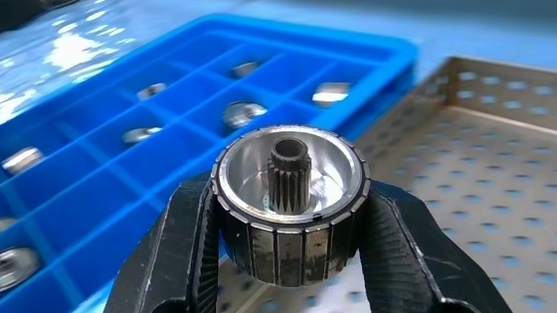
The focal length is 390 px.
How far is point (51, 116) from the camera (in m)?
0.305
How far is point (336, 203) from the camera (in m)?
0.080
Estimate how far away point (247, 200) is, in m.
0.086
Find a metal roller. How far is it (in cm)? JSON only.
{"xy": [289, 205], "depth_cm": 8.2}
